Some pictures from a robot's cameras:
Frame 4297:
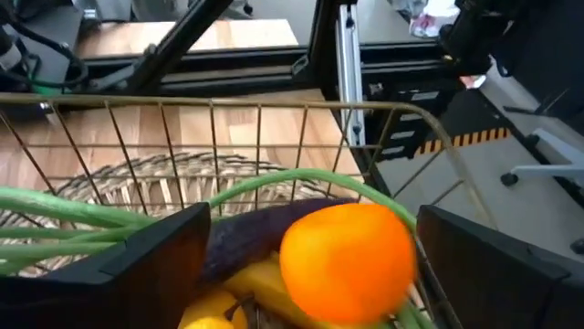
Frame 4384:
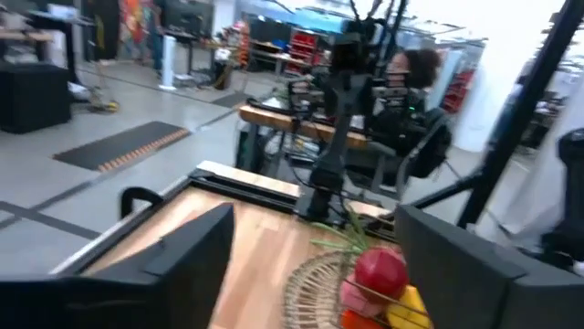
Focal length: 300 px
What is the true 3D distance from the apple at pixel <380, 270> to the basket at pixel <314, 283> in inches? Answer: 7.6
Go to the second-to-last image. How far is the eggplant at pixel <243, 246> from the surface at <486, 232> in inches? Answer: 5.2
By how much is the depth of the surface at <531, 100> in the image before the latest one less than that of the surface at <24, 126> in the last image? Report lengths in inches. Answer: 33.8
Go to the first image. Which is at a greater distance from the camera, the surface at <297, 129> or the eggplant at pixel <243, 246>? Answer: surface at <297, 129>
